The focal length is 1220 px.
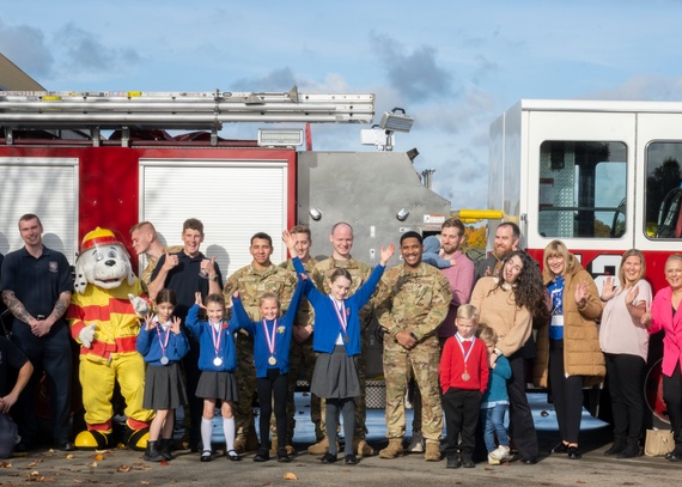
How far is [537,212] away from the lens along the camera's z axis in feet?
35.6

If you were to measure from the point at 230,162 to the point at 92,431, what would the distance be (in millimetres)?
2789

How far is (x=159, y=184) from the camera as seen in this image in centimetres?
1140

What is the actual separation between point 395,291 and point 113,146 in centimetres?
317

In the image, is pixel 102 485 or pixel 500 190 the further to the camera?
pixel 500 190

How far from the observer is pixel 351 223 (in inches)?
447

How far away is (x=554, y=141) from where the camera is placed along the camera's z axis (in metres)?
10.9

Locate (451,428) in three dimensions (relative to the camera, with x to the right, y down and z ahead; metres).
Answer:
(0.89, 1.49, 9.77)

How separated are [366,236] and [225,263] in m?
1.34

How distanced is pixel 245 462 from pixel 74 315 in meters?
2.04

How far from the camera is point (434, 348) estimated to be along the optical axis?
10.1 meters

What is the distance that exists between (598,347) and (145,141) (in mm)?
4681

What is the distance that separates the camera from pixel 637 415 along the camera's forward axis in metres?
10.3

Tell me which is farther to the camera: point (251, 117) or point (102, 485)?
point (251, 117)

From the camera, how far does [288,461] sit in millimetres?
9981

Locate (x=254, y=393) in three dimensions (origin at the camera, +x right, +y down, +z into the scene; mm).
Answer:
(-741, 1278, 10371)

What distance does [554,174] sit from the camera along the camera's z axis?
10929mm

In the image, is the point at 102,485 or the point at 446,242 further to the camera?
the point at 446,242

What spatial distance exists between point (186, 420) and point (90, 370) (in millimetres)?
939

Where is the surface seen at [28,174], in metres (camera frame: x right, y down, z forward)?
(-2.92, -0.65, 11.40)

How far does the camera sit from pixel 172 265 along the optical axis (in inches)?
413
